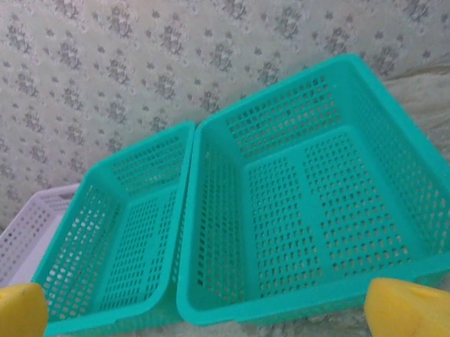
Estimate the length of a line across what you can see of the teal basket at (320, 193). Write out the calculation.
Actual span ≈ 25.9 cm
Edges: (184, 227), (439, 155)
Span in pixels = √((439 − 184)² + (227 − 155)²) = 265 px
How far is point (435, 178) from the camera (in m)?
0.269
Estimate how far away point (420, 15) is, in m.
0.477
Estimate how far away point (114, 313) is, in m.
0.347
